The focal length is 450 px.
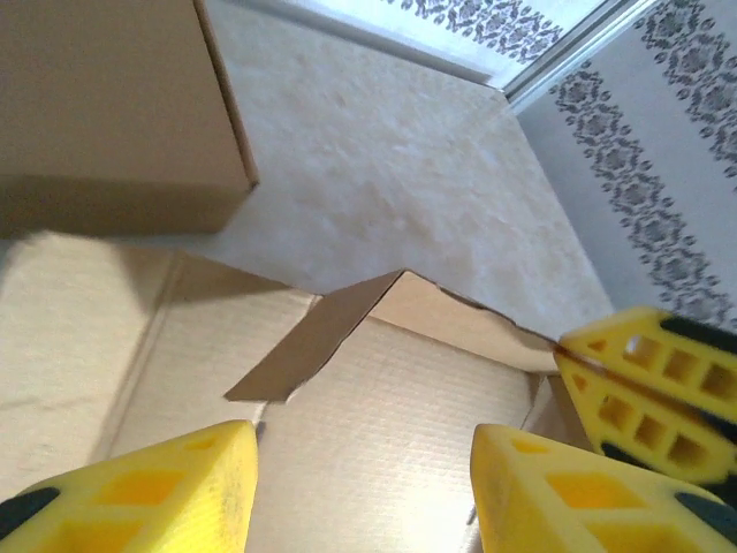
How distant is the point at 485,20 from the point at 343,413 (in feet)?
1.843

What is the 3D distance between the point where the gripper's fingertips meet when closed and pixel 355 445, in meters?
0.116

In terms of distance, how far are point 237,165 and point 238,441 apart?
7.63 inches

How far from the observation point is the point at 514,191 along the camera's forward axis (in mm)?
566

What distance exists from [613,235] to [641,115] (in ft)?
0.557

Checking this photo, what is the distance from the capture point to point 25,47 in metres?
0.199

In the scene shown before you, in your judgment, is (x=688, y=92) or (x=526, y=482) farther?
(x=688, y=92)

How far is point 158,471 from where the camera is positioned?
7.1 centimetres

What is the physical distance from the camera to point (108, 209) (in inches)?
8.56

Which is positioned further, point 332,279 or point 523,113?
point 523,113

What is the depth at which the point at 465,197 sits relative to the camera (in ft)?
1.593

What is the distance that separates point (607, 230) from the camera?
67.5 cm

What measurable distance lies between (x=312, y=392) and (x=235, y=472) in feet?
0.348

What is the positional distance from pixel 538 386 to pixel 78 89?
0.273 metres

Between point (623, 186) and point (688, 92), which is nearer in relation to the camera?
point (688, 92)

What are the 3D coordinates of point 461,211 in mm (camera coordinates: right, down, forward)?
(103, -71, 467)

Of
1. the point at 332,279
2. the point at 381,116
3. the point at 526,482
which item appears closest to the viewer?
the point at 526,482

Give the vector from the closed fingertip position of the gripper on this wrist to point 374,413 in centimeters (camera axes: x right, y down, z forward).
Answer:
(0.5, 2.5, 11.0)

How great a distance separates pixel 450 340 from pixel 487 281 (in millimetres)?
256

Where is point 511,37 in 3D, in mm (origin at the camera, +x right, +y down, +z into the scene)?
(208, -335, 620)

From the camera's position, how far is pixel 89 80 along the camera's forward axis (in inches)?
8.34

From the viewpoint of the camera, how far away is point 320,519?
20.3 cm

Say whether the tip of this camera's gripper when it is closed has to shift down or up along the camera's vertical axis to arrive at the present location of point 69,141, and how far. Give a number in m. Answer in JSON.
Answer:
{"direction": "up", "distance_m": 0.095}

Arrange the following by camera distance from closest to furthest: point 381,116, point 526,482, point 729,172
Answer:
point 526,482
point 381,116
point 729,172

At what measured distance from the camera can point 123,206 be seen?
220 millimetres

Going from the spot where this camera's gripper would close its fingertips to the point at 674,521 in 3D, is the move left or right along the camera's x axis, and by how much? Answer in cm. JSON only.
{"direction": "right", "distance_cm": 3.9}

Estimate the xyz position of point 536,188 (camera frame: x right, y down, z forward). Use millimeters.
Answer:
(237, -124, 611)
